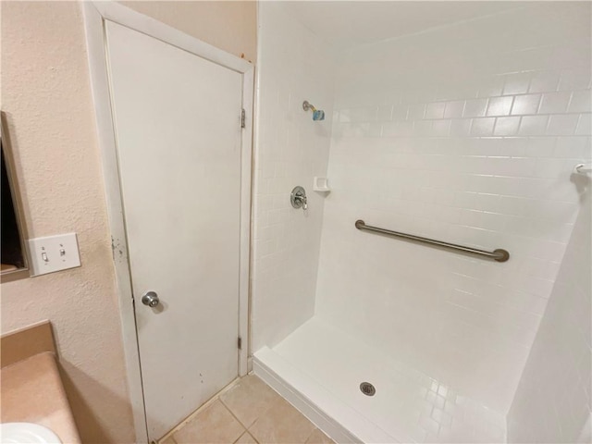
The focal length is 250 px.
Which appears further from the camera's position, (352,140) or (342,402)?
(352,140)

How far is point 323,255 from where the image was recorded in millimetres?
2029

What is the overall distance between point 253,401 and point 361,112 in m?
1.96

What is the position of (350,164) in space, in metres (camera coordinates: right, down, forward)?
(0.39, -0.41, 1.75)

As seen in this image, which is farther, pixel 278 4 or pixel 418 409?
pixel 418 409

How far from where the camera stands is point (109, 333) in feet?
3.20

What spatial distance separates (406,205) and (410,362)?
3.60ft

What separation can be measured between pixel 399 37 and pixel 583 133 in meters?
1.02

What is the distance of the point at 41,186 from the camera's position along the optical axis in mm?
729

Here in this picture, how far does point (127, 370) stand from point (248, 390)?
0.79 meters

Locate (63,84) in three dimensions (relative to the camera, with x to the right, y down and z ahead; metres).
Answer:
(-0.69, -0.41, 0.73)

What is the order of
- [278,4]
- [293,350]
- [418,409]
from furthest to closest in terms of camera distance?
[293,350] → [418,409] → [278,4]

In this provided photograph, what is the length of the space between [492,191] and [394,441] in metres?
1.35

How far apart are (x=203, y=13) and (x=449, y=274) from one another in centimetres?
179

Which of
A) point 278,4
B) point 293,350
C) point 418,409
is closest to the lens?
point 278,4

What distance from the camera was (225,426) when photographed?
4.41 ft

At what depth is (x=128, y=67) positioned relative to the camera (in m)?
0.83

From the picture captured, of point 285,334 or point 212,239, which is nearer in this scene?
point 212,239

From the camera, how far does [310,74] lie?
1.50m

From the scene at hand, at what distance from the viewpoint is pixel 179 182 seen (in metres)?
1.05

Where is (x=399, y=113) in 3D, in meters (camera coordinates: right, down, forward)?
(0.63, -0.67, 1.50)

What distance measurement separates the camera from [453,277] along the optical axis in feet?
4.78

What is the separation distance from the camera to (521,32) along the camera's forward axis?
1128 mm
